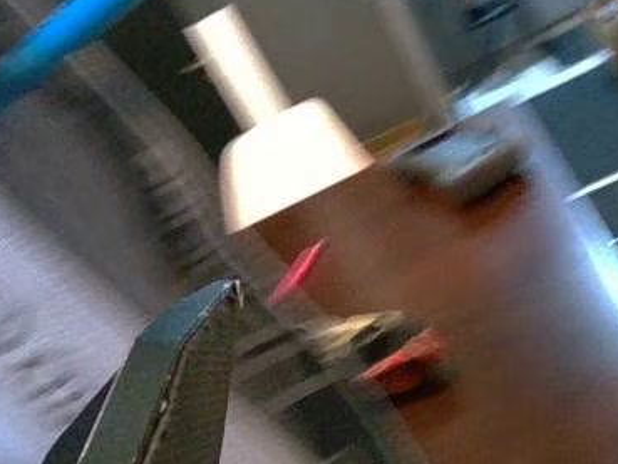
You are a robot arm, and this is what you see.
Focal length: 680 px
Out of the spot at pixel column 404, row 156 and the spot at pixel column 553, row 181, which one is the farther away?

The spot at pixel column 404, row 156

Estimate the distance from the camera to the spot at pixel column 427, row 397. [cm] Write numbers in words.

Forty-one centimetres

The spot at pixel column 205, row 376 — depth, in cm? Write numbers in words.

Nine centimetres

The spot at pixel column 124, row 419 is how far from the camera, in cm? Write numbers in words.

Eight centimetres

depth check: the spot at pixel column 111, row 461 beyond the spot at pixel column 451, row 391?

No

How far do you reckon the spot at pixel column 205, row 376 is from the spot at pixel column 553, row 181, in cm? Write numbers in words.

Fifty-three centimetres

